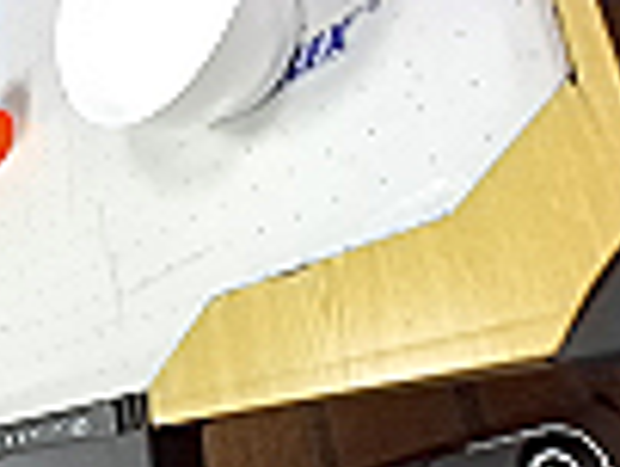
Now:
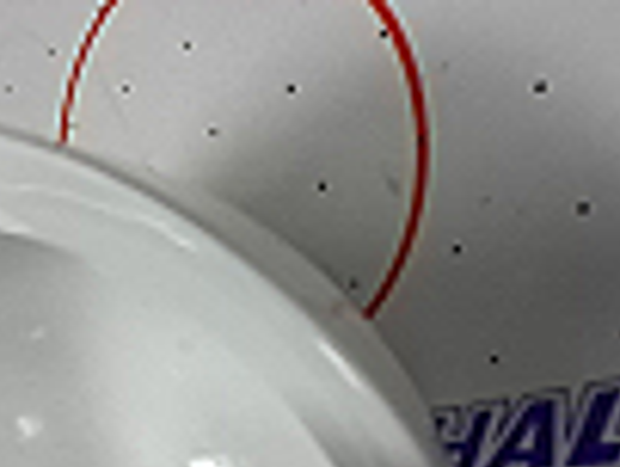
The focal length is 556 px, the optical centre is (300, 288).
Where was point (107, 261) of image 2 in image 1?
out of view
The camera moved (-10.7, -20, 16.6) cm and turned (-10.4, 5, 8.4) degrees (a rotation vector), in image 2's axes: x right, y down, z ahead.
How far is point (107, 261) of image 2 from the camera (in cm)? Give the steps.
Same point in image 1: out of view, so can't triangulate
Depth ≈ 7.5 cm
